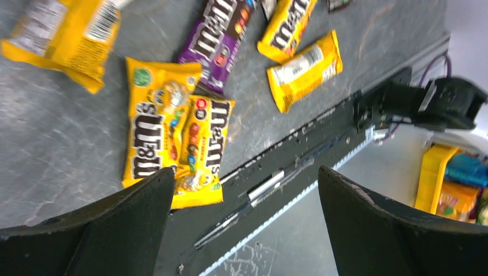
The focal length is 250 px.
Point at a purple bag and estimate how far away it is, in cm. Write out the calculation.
Pixel: (212, 45)
Endpoints: (193, 30), (239, 47)
Size in pixels = √((239 − 193)² + (47 − 30)²) = 49 px
Physical size ≈ 4.8 cm
Distance from the camera = focal length × physical size ÷ size in pixels = 250 × 4.8 ÷ 49 = 24.5 cm
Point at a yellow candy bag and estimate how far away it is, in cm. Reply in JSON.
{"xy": [63, 34], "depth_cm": 16.8}
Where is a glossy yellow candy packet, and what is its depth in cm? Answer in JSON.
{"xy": [295, 77], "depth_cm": 31.8}
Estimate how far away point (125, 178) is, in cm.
23.8
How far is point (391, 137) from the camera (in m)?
0.569
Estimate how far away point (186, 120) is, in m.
0.256
